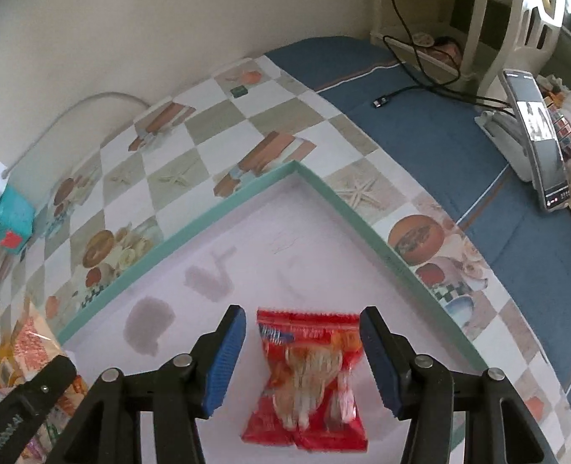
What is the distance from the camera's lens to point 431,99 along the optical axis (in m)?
0.27

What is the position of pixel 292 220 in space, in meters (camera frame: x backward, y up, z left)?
(-0.205, 0.009, -0.005)

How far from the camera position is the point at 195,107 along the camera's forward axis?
30.6 cm

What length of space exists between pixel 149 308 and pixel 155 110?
0.28 meters

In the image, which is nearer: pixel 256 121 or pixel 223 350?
pixel 223 350

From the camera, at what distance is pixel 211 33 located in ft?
0.98

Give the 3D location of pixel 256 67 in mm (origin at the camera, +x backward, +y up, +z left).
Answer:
(-323, 242, 46)

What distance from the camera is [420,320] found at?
15.4 centimetres

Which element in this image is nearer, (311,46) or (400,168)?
(400,168)

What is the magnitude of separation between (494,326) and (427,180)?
0.14 m

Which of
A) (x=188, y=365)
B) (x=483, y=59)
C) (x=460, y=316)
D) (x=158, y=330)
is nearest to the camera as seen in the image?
(x=188, y=365)

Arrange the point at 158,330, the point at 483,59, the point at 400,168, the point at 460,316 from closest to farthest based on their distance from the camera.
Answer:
1. the point at 460,316
2. the point at 158,330
3. the point at 400,168
4. the point at 483,59

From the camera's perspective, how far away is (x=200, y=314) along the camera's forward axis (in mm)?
180

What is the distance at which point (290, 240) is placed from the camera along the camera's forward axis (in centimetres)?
19.7

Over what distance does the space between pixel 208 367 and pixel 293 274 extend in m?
0.12

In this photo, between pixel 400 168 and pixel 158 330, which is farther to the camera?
pixel 400 168

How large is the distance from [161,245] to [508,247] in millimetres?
296

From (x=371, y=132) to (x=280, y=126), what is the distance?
3.76 inches

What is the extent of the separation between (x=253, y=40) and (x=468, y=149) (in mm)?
362

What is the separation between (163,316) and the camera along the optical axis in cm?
18.2

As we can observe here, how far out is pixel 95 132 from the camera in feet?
1.00

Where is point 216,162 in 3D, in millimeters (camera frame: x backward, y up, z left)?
(-250, 71, 71)

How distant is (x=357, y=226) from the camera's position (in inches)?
7.44
